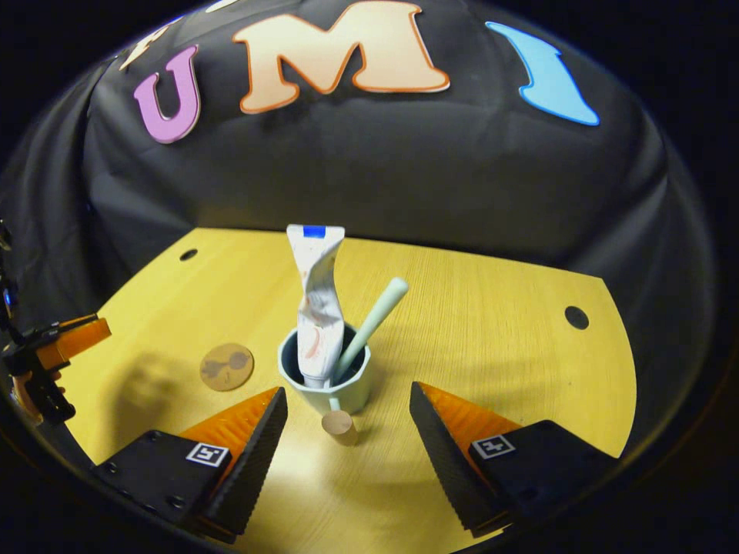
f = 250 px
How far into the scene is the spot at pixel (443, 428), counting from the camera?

About 0.089m

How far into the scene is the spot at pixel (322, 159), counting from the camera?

About 0.410m

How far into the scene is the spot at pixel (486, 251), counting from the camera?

About 0.471m

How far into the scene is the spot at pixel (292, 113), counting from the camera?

About 0.344m

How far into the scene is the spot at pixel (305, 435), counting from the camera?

About 0.205m

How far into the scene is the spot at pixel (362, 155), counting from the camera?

About 0.393m

